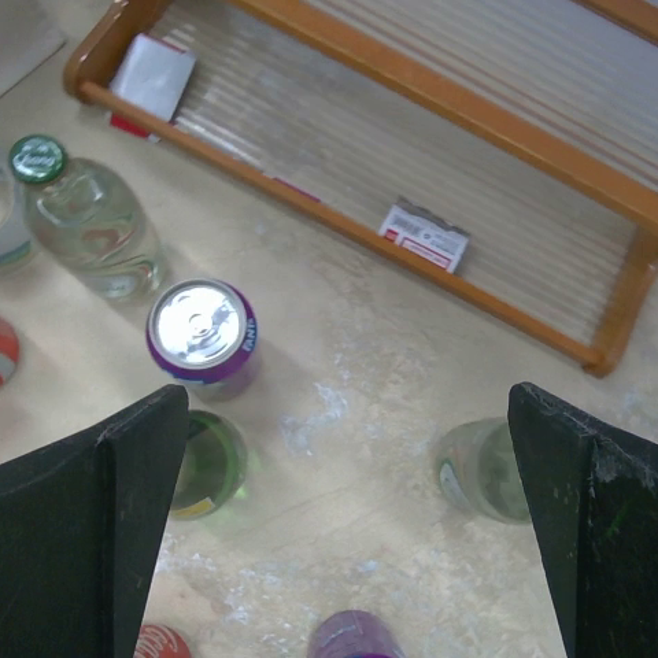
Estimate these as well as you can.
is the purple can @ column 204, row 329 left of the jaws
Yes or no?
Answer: Yes
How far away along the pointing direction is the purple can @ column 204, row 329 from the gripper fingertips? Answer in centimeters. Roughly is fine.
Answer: That'd be 12 centimeters.
